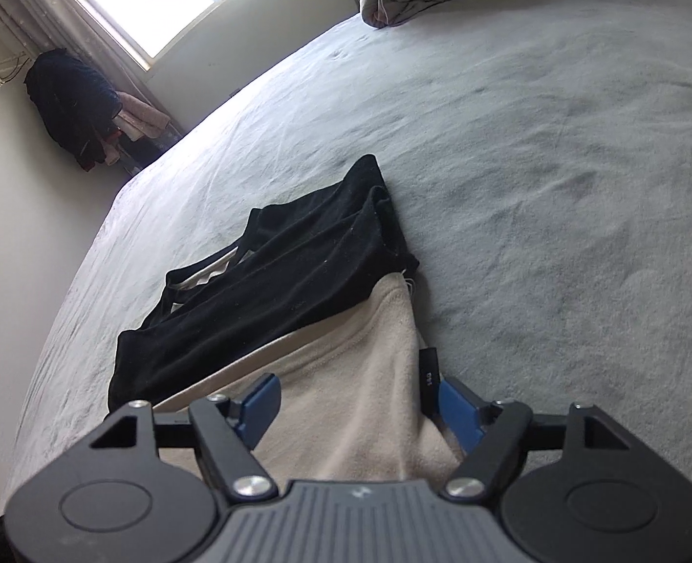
| the spot at pixel (365, 427) depth from viewpoint | 17.6 centimeters. |
| measured depth of the spot at pixel (329, 56) | 78.8 centimeters. |
| distance from camera to the spot at pixel (491, 439) | 7.0 centimeters. |
| the spot at pixel (360, 261) depth (from camera) | 22.5 centimeters. |
| real distance the spot at pixel (327, 452) to the spot at pixel (329, 56) | 89.6 centimeters. |
| the spot at pixel (465, 427) depth estimate | 10.0 centimeters. |
| the spot at pixel (234, 49) z distance from camera | 196.6 centimeters. |
